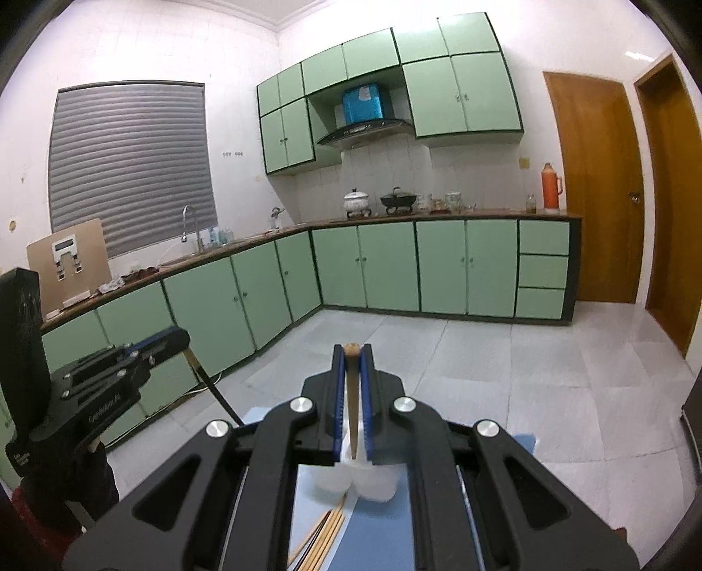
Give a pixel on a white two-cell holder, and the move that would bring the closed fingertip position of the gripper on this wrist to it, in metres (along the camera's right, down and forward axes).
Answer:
(373, 483), offset (0.030, 0.245, 0.182)

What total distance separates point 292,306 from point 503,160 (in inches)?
84.39

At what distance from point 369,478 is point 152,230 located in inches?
81.88

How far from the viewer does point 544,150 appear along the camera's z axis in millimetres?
1561

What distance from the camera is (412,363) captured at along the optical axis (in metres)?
1.528

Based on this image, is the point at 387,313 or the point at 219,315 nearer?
the point at 219,315

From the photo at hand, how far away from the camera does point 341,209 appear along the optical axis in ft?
8.819

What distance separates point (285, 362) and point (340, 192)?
5.781 feet

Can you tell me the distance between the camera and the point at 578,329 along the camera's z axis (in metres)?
1.410

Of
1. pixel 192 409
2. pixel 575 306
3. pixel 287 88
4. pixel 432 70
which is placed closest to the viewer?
pixel 192 409

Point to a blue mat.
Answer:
[377, 540]

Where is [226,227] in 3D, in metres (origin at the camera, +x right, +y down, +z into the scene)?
(-1.110, -0.527, 2.157)

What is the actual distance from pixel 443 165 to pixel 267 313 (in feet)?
6.189

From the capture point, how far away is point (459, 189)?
6.772ft

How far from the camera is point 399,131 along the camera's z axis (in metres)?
1.941

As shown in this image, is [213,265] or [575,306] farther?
[575,306]

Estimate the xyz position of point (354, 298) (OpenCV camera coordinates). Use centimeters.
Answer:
(2.2, 9.9, 233.8)

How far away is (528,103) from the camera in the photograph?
1.467 metres

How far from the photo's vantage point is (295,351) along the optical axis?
6.077ft
